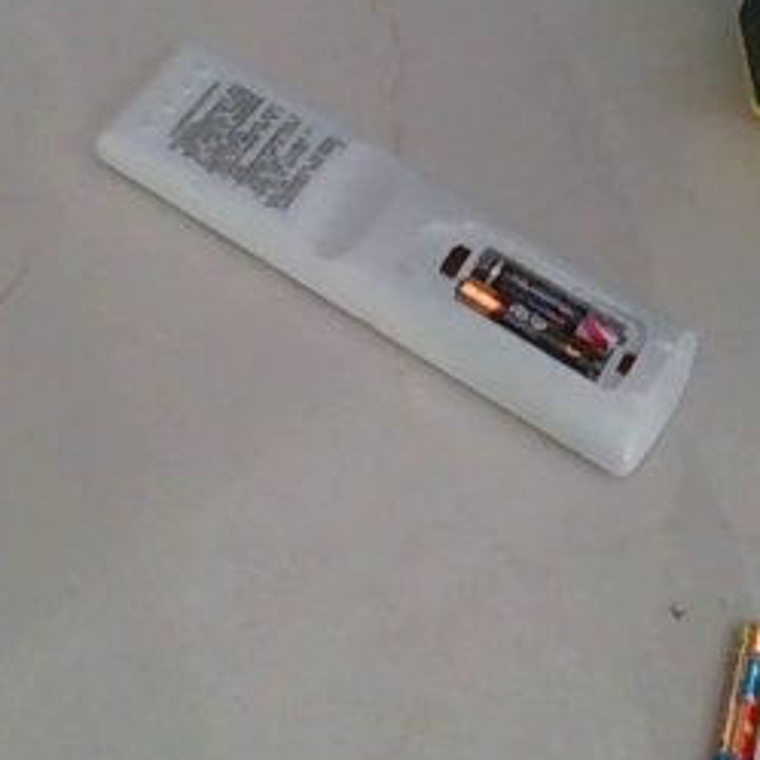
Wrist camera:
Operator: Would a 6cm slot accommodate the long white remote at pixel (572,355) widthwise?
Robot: Yes.
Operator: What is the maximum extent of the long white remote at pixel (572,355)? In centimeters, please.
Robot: 18.0
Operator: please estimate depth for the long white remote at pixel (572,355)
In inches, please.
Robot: 13.2
